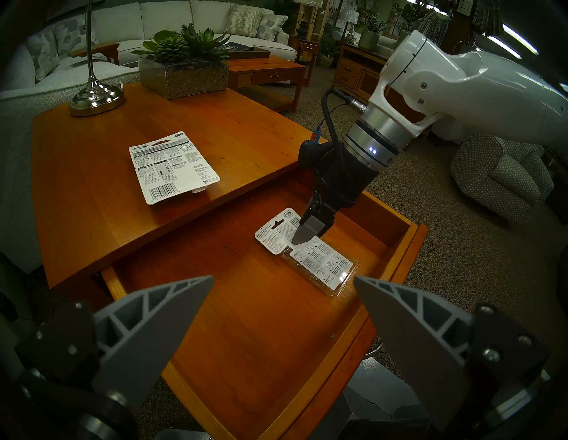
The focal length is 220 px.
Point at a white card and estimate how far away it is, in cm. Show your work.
Position in the image: (170, 167)
Edges: (137, 177), (202, 157)
Apparent span = √((202 − 137)² + (177 − 157)²) = 68 px
Actual span ≈ 9.8 cm
Distance from the camera = focal length × actual span ÷ apparent span = 220 × 9.8 ÷ 68 = 31.7 cm
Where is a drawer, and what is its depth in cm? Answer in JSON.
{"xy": [348, 67], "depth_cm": 280.0}
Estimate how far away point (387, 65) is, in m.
0.23
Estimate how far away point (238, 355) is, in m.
0.27
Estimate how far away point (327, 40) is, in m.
3.72
